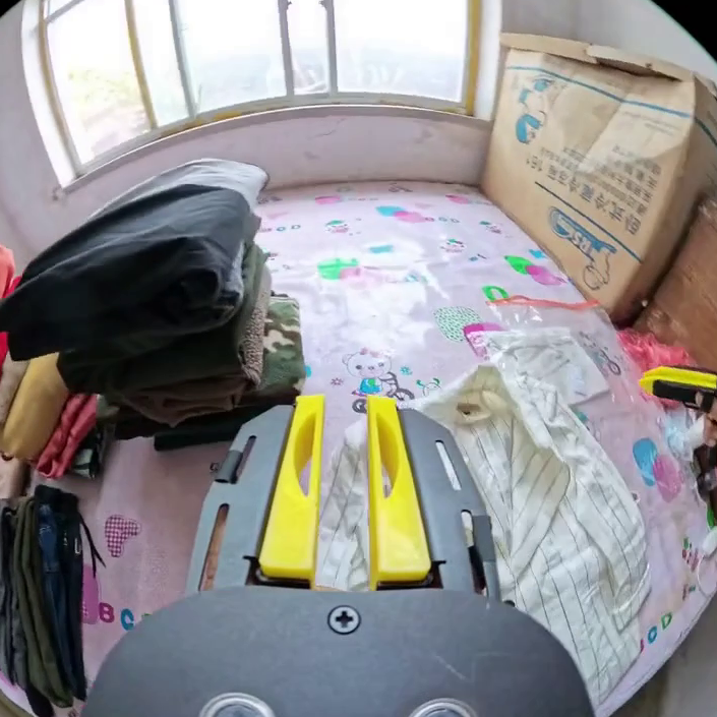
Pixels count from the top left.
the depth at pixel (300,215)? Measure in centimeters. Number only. 115.6
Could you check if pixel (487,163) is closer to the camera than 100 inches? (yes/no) Yes
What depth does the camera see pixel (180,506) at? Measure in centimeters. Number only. 39.3
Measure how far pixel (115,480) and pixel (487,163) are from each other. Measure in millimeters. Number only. 2079
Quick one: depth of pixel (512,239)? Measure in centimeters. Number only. 114.2
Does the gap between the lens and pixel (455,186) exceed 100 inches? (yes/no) No
